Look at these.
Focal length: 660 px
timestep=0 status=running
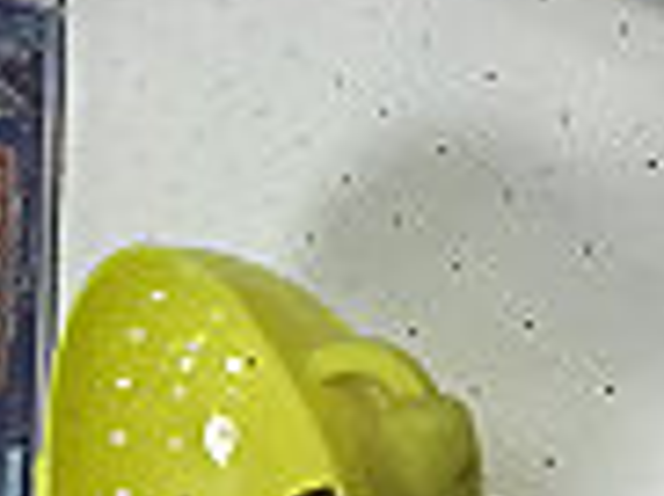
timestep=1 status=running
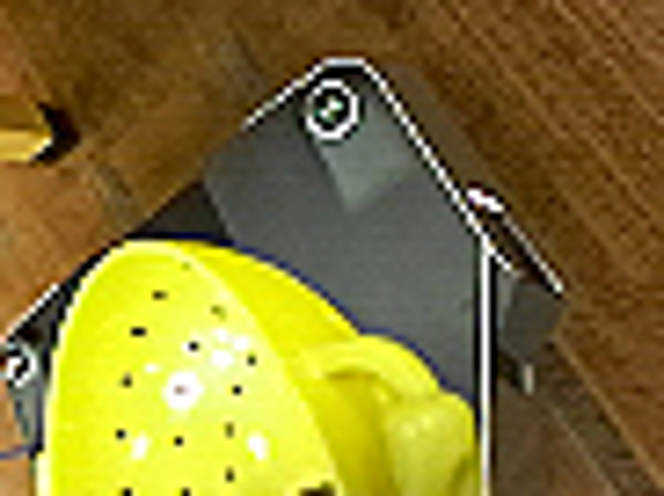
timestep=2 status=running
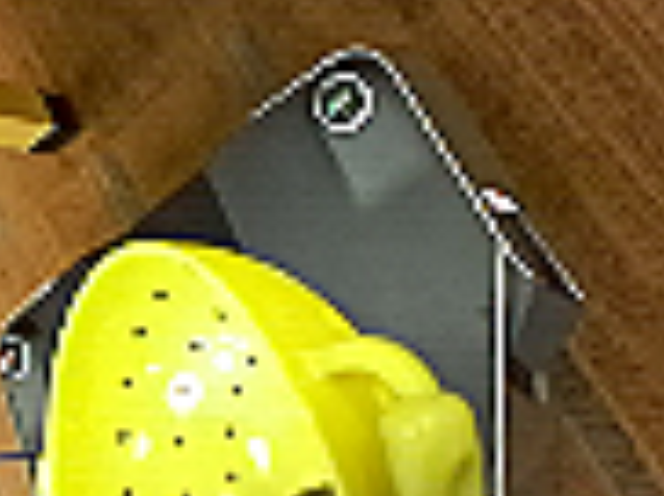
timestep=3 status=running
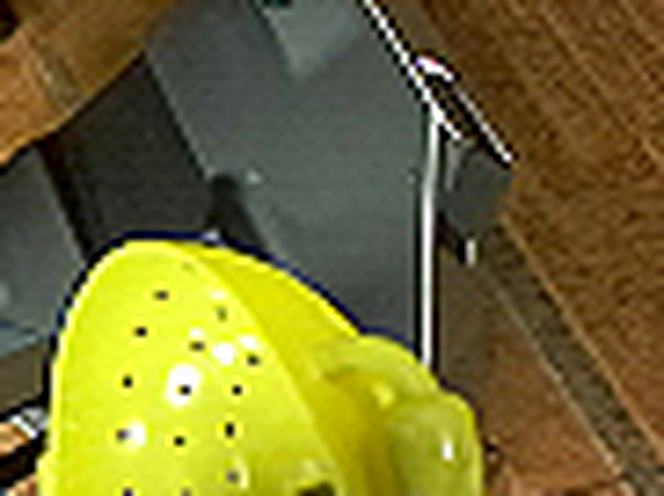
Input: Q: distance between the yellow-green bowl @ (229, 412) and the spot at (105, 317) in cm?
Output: approximately 4.4 cm
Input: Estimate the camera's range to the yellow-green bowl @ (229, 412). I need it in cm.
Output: approximately 18.0 cm
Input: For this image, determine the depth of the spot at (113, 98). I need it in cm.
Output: approximately 74.2 cm
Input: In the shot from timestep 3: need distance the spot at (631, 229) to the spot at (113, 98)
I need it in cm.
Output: approximately 61.6 cm
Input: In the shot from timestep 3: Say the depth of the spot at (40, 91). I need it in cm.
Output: approximately 105.7 cm
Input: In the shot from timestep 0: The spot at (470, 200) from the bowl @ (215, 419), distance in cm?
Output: approximately 9.6 cm
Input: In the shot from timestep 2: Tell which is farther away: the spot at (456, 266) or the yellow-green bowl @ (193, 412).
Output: the spot at (456, 266)
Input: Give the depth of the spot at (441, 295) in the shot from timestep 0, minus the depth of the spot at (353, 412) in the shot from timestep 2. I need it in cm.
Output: 5.8 cm
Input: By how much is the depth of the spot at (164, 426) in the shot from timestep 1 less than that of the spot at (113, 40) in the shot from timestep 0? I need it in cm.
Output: 12.4 cm
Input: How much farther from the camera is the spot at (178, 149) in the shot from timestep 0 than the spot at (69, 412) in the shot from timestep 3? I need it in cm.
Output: 9.1 cm
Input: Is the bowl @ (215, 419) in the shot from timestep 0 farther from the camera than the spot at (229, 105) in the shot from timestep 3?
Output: no
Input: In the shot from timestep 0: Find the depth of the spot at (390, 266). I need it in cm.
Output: approximately 20.9 cm
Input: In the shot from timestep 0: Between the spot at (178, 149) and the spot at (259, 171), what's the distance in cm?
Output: approximately 5.0 cm
